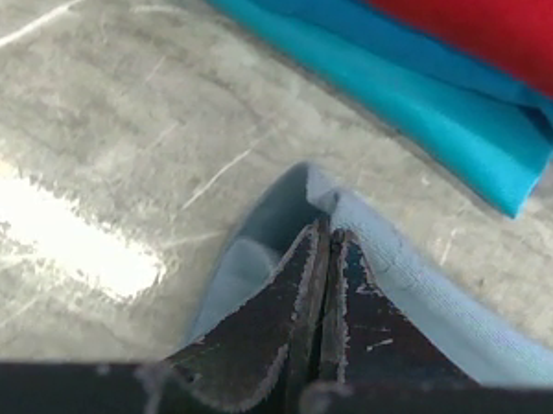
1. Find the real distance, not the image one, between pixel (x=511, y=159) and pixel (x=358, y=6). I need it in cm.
8.6cm
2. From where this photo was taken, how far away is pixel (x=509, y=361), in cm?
25.8cm
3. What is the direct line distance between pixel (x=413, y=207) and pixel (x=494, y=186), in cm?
3.2cm
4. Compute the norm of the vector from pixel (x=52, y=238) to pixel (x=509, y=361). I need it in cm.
16.3cm
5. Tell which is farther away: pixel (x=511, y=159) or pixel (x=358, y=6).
pixel (x=511, y=159)
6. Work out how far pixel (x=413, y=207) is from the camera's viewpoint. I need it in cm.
27.3cm
